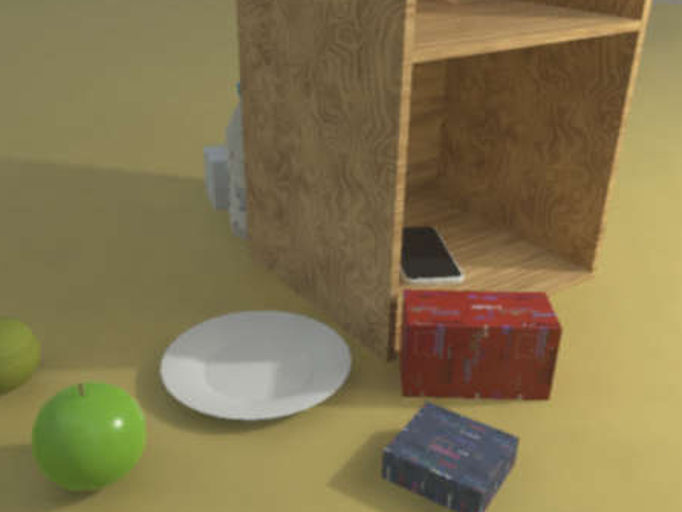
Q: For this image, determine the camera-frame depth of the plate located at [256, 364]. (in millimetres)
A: about 690 mm
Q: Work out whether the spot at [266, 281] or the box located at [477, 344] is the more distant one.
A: the spot at [266, 281]
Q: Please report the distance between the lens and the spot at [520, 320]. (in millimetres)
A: about 629 mm
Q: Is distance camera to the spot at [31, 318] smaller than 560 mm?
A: no
